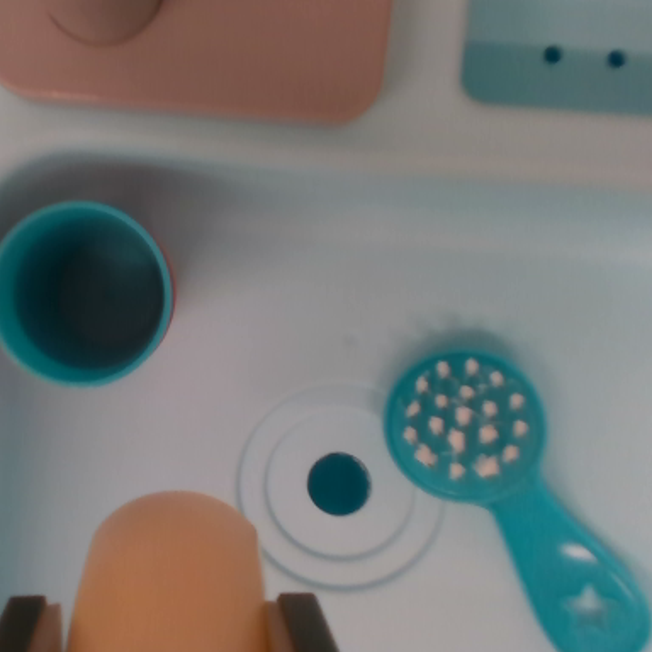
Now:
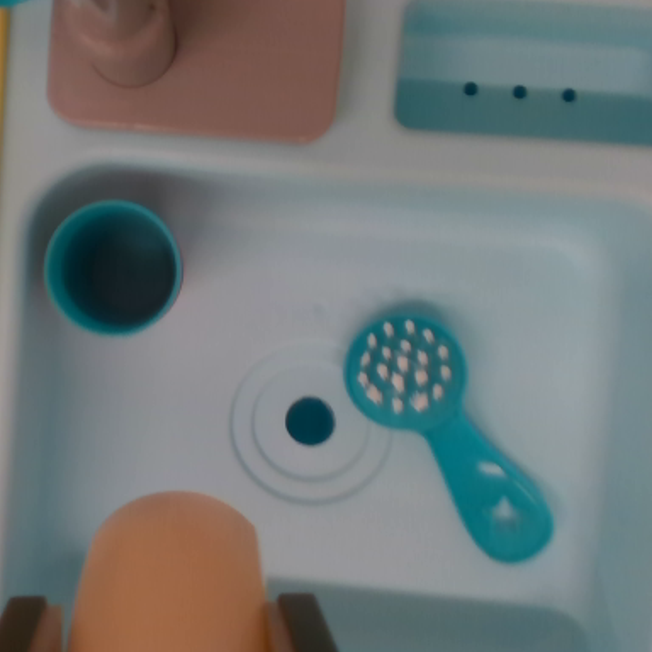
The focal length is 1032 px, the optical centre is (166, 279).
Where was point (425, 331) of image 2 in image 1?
[493, 374]
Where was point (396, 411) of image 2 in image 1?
[454, 478]
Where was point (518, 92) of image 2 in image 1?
[615, 59]
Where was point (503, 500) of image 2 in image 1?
[588, 588]
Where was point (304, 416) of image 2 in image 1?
[331, 478]
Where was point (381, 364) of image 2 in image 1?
[434, 416]
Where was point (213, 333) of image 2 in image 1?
[215, 371]
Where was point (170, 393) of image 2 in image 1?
[161, 447]
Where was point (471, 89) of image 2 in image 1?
[553, 54]
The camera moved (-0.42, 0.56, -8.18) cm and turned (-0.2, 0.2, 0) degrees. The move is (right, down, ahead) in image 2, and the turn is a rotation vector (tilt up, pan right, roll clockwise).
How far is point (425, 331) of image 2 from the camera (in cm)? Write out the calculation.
In image 1: (493, 374)
Lens distortion: small
Corrected for the turn = (493, 374) rotated by (0.2, -0.2, 0) degrees = (489, 370)
Disparity in x = 489 - 425 = 64 px
Pixels from centre = 489 - 166 = 323 px
Depth = (focal length * move right - pixels from centre * move ahead) / disparity = (1032 * (-0.42) - 323 * (-8.18)) / 64 = (-433.44 - (-2642.14)) / 64 = 2208.7 / 64 = 34.5 cm
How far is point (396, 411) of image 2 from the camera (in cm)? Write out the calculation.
In image 1: (454, 478)
Lens distortion: small
Corrected for the turn = (454, 478) rotated by (0.2, -0.2, 0) degrees = (450, 474)
Disparity in y = 474 - 411 = 63 px
Pixels from centre = 474 - 279 = 195 px
Depth = (focal length * move down - pixels from centre * move ahead) / disparity = (1032 * 0.56 - 195 * (-8.18)) / 63 = (577.92 - (-1595.1)) / 63 = 2173.02 / 63 = 34.5 cm
